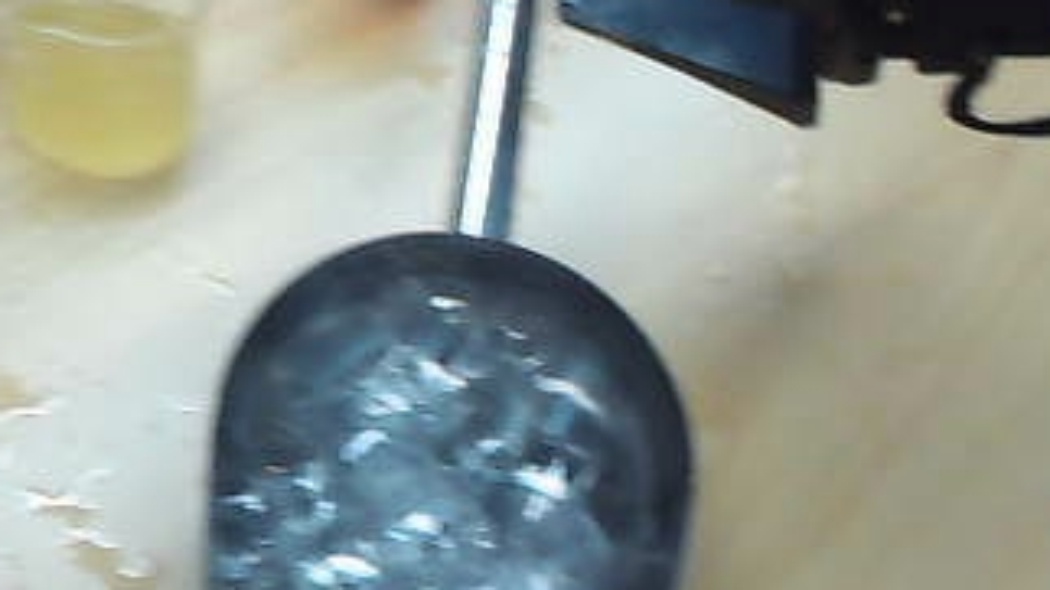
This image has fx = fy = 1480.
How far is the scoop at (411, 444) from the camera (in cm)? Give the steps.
Physical span ≈ 12.0 cm
Opposite edges: (215, 431), (690, 463)
Span in pixels = √((690 − 215)² + (463 − 431)²) = 476 px
Depth = focal length × physical span / span in pixels = 1480 × 12.0 / 476 = 37.3 cm
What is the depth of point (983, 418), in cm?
47.5
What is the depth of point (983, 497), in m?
0.453
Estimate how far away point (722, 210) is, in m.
0.514
